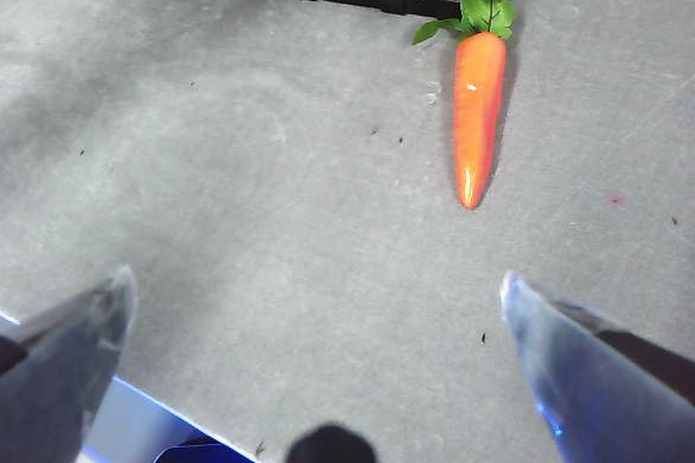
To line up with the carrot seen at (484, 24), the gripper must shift right.
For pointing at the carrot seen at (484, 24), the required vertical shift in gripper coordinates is up.
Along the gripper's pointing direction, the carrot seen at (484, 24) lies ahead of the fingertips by 0.336 metres.
